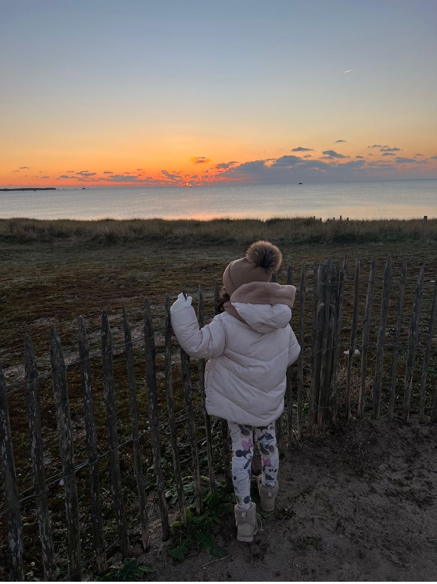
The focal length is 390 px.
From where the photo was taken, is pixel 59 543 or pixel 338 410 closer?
pixel 59 543

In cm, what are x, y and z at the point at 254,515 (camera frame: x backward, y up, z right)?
(-272, -157, 25)

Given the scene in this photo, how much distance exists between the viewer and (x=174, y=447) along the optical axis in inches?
112

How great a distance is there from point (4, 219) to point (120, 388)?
87.5 ft

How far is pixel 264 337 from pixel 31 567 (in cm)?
223

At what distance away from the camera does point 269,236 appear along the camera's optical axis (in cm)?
1770

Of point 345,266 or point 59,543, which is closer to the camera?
point 59,543

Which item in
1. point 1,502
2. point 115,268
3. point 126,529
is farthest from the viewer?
point 115,268

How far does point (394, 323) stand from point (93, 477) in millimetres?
5762

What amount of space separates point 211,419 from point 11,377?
9.46 feet

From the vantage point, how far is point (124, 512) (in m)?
2.68

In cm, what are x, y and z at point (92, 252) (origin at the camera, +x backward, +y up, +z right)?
(-1661, 171, -542)

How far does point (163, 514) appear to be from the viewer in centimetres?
276

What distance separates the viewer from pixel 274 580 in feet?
8.14

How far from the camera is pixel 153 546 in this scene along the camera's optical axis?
2768 millimetres

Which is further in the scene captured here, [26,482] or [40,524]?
[26,482]

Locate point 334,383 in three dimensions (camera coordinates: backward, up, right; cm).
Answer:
(-399, -94, 120)

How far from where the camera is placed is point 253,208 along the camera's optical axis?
3061 inches

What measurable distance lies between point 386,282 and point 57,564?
357 centimetres

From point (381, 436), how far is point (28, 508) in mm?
3312

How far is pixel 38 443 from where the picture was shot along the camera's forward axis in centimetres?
212

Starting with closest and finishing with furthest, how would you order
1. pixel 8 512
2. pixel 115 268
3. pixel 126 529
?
pixel 8 512 → pixel 126 529 → pixel 115 268

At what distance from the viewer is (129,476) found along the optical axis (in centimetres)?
347
